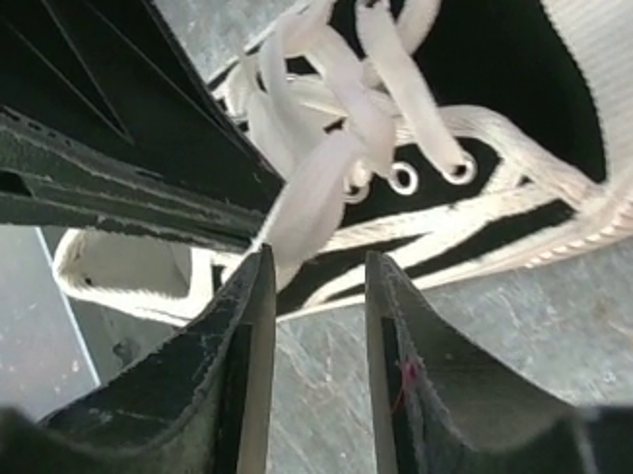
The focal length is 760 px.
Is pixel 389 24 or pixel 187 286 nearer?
pixel 389 24

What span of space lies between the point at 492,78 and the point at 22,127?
0.100 m

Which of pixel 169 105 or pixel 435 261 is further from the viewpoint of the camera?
pixel 435 261

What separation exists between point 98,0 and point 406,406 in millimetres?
111

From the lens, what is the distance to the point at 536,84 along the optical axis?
164mm

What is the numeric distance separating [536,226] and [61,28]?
0.368ft

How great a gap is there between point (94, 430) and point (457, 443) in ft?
0.107

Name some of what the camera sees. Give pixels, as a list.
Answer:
- flat lace strand [319, 189]

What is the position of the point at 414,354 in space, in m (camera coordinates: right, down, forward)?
(0.012, 0.014, 0.096)

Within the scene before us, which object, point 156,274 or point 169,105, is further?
point 156,274

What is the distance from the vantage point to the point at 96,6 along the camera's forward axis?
162 mm

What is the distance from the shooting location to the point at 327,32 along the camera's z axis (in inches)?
7.29

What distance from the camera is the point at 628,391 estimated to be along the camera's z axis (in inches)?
8.34

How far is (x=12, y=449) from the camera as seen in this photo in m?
0.041

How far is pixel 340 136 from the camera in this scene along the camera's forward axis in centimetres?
16.2

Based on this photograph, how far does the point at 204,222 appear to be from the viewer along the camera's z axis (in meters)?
0.152

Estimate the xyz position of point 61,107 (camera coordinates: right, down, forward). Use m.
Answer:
(-0.048, -0.025, 0.143)

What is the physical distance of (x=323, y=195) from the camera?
0.155m
